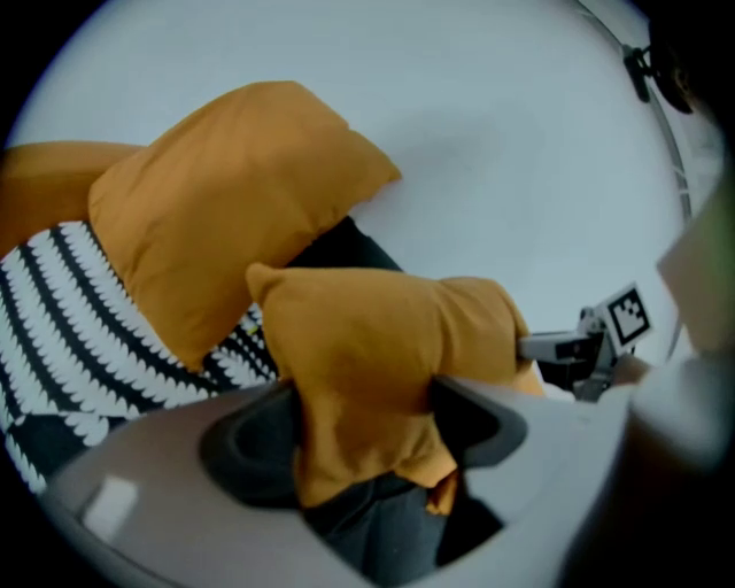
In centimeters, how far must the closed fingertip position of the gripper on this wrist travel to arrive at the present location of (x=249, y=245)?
19.9

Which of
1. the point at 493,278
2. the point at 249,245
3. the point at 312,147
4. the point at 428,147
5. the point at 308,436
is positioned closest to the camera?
the point at 308,436

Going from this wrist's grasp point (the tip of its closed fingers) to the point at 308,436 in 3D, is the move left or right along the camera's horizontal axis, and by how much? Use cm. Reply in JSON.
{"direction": "left", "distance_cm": 4.7}

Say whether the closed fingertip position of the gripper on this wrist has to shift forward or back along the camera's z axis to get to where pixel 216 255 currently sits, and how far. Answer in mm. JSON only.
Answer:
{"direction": "forward", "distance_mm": 46}

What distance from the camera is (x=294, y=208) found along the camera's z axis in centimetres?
20.0

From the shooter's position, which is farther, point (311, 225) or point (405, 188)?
point (405, 188)

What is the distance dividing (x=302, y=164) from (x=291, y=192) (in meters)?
0.049

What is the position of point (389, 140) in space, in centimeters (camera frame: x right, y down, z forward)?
(4.6, -35.8, 31.8)

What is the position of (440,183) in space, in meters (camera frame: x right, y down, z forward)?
(0.163, -0.260, 0.340)

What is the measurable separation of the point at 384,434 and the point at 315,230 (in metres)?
0.241

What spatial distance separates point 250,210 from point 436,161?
394mm

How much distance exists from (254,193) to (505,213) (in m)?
0.514

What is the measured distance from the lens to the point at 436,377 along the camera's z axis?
0.102 meters

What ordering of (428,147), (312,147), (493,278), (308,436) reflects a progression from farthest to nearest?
(493,278) > (428,147) > (312,147) > (308,436)

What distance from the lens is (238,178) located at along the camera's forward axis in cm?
15.8

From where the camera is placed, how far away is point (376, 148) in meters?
0.276

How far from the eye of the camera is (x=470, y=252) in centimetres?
38.3

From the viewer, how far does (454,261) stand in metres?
0.395

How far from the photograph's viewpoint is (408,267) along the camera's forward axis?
411 millimetres

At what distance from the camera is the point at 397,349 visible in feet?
0.345

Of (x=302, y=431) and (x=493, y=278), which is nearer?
(x=302, y=431)

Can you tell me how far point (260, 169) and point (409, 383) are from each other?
0.930 feet

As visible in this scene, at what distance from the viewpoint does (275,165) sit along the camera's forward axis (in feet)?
0.591

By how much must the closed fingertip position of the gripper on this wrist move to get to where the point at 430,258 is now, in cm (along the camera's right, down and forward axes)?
(13.8, -14.2, 29.0)

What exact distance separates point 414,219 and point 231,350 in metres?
0.447

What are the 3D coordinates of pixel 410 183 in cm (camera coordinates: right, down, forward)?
(9.3, -25.8, 34.9)

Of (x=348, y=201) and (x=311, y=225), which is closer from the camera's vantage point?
(x=311, y=225)
